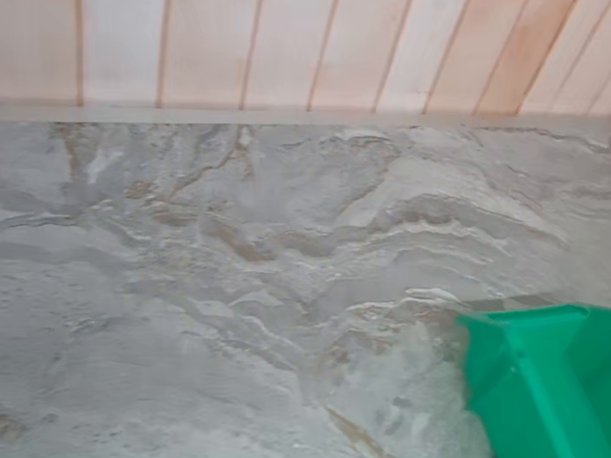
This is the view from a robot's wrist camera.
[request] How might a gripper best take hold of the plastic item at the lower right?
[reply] Pinch one of its upper walls.
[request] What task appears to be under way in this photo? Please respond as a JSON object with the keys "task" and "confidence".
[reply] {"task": "unclear; no object is visibly being manipulated", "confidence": "low"}
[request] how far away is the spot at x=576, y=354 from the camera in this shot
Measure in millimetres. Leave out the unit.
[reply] 454
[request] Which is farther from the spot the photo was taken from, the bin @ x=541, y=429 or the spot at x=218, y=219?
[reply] spot at x=218, y=219
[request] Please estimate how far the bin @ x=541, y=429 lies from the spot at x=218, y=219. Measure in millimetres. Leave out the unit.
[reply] 274
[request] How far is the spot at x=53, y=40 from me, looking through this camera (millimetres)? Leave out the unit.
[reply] 495
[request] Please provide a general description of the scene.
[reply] A grey, stone-patterned surface with brownish veins fills most of the view. A green plastic container is partly visible at the lower right, cut off by the edge of the photo. Along the top runs a pale trim strip with light, pinkish wood-like panels beyond it.
